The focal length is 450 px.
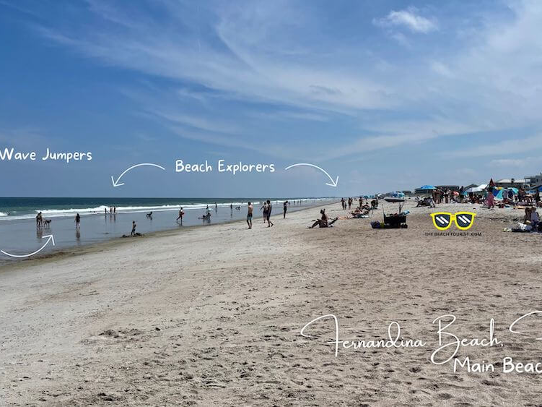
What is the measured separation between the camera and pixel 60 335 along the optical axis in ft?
24.5

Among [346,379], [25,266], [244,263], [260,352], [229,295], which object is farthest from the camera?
[25,266]

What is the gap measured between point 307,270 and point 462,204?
99.9ft

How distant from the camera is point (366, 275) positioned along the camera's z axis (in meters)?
10.4

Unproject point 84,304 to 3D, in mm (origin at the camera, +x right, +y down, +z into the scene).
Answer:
(-3987, 2162, 9702)

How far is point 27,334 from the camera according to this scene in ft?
25.4

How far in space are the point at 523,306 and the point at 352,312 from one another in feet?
9.02

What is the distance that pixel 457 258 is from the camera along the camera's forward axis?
1215 cm

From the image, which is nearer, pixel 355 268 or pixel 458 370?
pixel 458 370

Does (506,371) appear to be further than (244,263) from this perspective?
No

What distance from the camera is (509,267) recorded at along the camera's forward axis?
34.9ft

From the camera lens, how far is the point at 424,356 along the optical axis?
5.46 meters

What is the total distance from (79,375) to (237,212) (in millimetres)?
65114

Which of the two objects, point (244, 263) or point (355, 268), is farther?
point (244, 263)

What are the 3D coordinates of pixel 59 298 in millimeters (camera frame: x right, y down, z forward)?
(-4961, 2242, 10687)

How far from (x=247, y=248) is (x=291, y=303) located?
31.1 feet

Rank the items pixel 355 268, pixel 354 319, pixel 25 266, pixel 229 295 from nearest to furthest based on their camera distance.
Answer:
1. pixel 354 319
2. pixel 229 295
3. pixel 355 268
4. pixel 25 266

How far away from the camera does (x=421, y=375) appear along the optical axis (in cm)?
493

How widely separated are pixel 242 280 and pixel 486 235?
455 inches

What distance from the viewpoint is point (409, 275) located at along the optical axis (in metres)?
10.1

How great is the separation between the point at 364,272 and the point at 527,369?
5895 mm

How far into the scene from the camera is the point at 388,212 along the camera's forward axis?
35591 mm

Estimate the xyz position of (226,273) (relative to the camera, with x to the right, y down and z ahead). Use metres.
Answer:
(-1.19, 1.87, 12.01)
